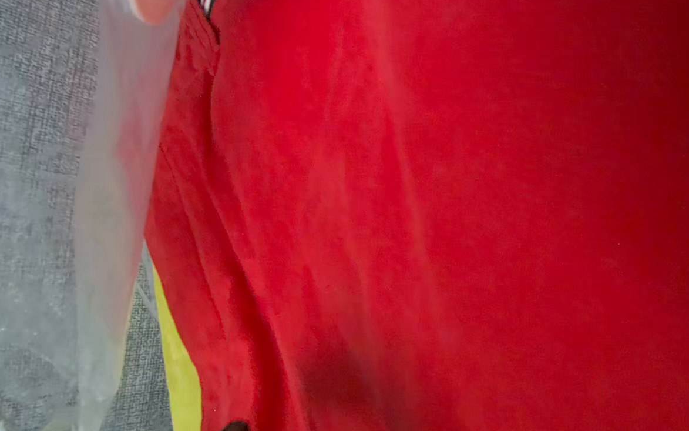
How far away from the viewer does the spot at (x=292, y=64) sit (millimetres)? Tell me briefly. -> Looks like 109 mm.
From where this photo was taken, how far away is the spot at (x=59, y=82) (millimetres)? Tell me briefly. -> It's 571 mm away.
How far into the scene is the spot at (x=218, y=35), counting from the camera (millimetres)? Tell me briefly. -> It's 147 mm away.
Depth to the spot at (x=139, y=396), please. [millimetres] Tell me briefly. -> Roughly 606 mm from the viewpoint.
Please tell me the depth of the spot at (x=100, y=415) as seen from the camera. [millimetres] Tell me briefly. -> The depth is 582 mm.
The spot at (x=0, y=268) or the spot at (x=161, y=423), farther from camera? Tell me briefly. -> The spot at (x=161, y=423) is further away.
